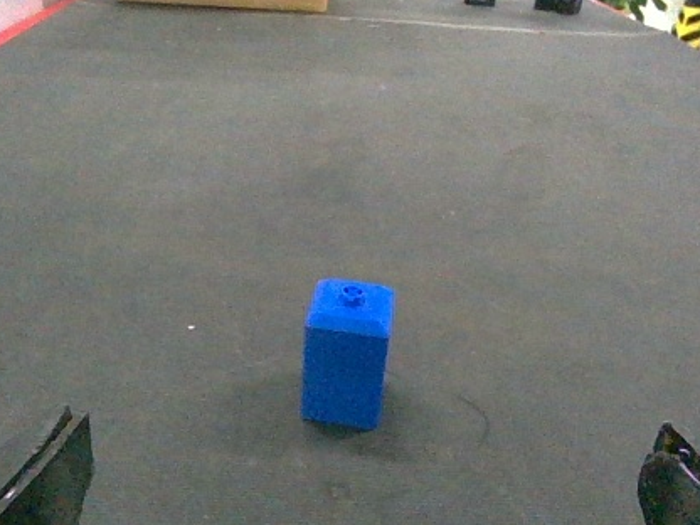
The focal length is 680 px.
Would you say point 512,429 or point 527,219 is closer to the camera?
point 512,429

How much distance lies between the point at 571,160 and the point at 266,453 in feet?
1.853

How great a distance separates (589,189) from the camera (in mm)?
719

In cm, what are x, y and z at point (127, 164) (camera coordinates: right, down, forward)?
(-23.2, -10.2, 69.2)

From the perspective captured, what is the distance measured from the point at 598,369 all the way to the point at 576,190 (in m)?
0.305

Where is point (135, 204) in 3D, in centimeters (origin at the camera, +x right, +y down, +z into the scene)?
(-19.7, -5.3, 61.1)

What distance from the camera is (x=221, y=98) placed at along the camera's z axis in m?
0.899

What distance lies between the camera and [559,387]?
0.432 m

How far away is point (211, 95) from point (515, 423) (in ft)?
2.163

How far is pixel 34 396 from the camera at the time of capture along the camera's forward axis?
0.387 m

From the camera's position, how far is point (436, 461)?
0.371 meters

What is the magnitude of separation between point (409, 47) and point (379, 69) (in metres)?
0.183

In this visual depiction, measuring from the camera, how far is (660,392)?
1.429ft

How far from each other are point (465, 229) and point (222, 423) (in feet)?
1.025

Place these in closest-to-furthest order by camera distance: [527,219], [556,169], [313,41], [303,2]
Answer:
[527,219] → [556,169] → [313,41] → [303,2]

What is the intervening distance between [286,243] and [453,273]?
5.49 inches

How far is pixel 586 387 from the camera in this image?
1.424 feet

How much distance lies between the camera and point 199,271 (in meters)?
0.518

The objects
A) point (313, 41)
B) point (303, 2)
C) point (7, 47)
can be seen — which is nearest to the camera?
point (7, 47)

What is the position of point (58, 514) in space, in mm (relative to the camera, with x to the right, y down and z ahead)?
(-39, 33, 88)

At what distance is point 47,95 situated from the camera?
0.868m

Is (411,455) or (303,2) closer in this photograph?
(411,455)

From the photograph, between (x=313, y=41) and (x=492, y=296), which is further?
(x=313, y=41)
